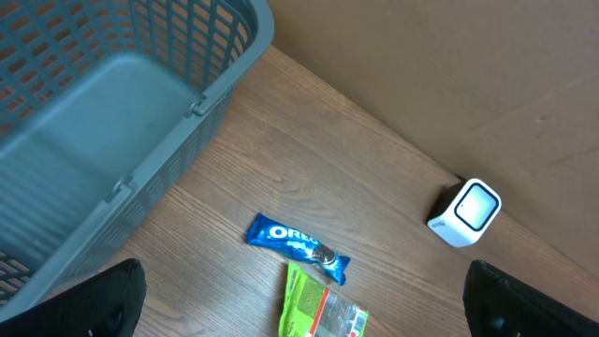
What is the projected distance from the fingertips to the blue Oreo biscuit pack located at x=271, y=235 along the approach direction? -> 346 mm
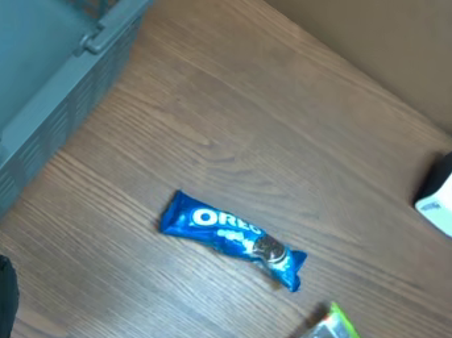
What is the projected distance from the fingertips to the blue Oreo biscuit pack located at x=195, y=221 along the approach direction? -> 344 mm
